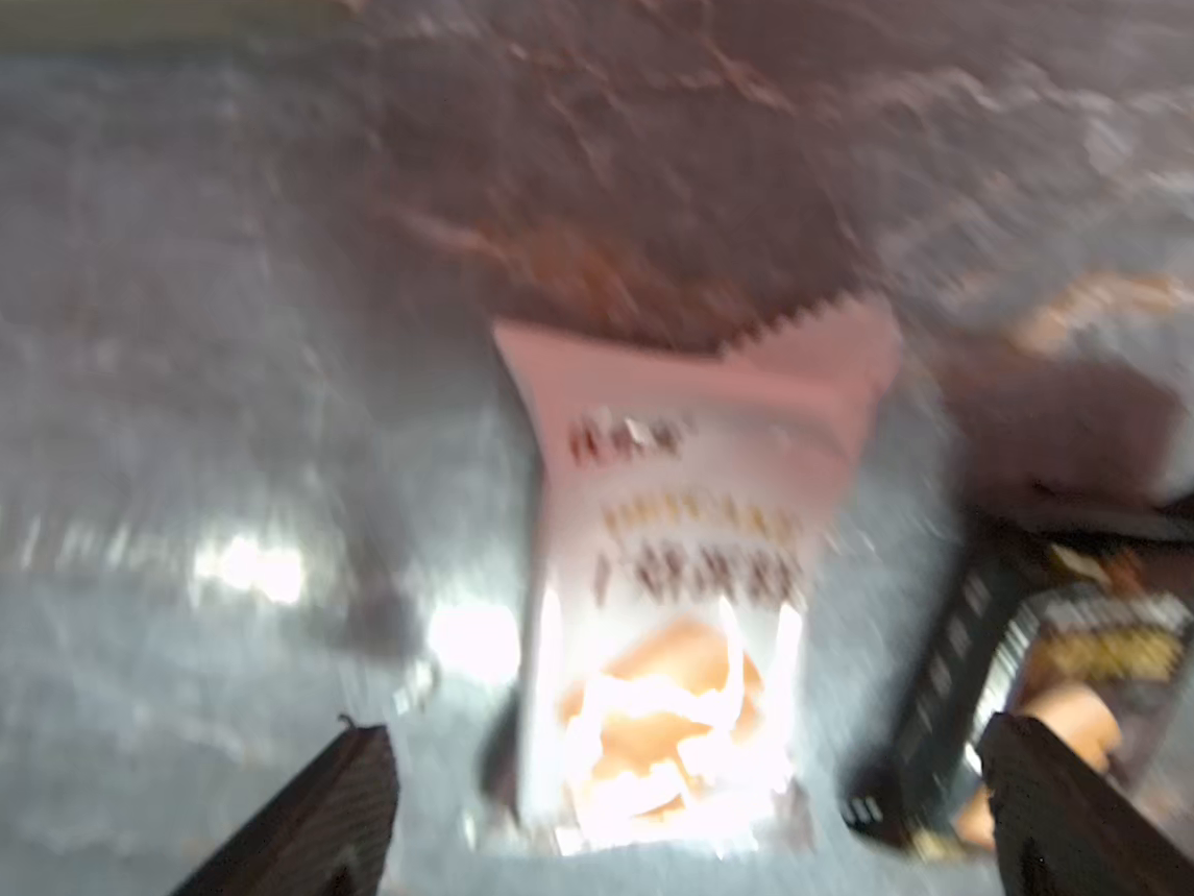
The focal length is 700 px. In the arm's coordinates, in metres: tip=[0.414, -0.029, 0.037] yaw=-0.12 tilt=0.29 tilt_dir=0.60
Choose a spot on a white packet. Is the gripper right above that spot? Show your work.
White packet: at (702, 456)
Where the gripper would land: (683, 721)
Offset right in the picture ≈ 0.002 m
Offset up in the picture ≈ 0.039 m
Picture right, in the arm's axes = (cos(yaw), sin(yaw)) = (cos(-0.12), sin(-0.12)) = (0.993, -0.120)
Picture up, in the arm's axes = (-sin(yaw), cos(yaw)) = (0.120, 0.993)
Move = offset right * picture right + offset up * picture up = 0.002 * (0.993, -0.120) + 0.039 * (0.120, 0.993) = (0.007, 0.038) m
New position = tip + move = (0.414, -0.029) + (0.007, 0.038) = (0.421, 0.009) m
Length of the move = sqrt(0.007^2 + 0.038^2) = 0.039 m
Lined up (within 0.02 m)? 0.039 >= 0.02, so no
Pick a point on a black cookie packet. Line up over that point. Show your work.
Black cookie packet: at (1085, 595)
Where the gripper would land: (683, 721)
Offset right in the picture ≈ 0.060 m
Offset up in the picture ≈ 0.013 m
Picture right, in the arm's axes = (cos(yaw), sin(yaw)) = (cos(-0.12), sin(-0.12)) = (0.993, -0.120)
Picture up, in the arm's axes = (-sin(yaw), cos(yaw)) = (0.120, 0.993)
Move = offset right * picture right + offset up * picture up = 0.060 * (0.993, -0.120) + 0.013 * (0.120, 0.993) = (0.061, 0.006) m
New position = tip + move = (0.414, -0.029) + (0.061, 0.006) = (0.475, -0.023) m
Length of the move = sqrt(0.061^2 + 0.006^2) = 0.061 m
Lined up to begin with (within 0.02 m)? 0.061 >= 0.02, so no
